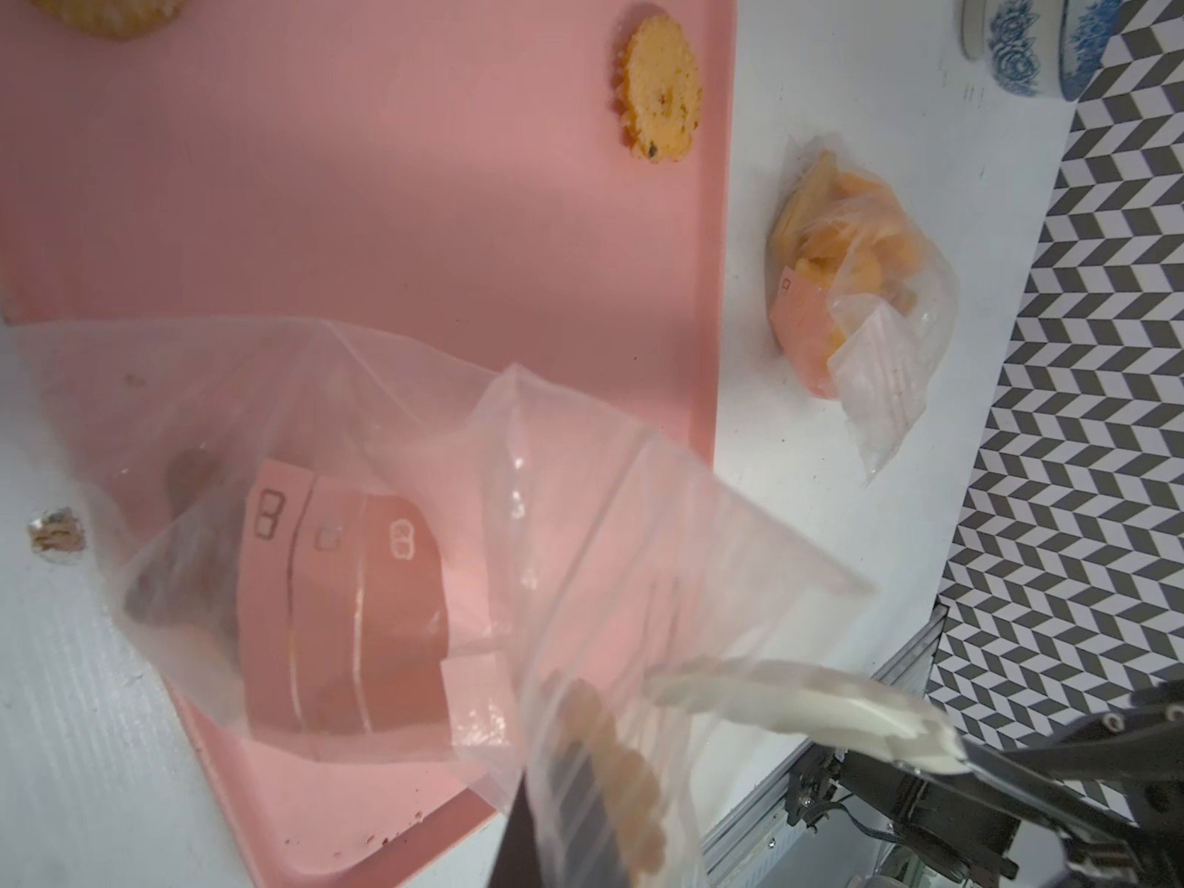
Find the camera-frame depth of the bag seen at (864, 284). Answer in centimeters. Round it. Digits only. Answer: 23
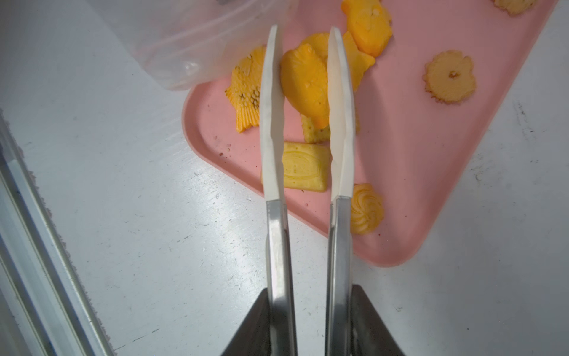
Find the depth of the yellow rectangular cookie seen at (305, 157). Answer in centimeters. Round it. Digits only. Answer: 16
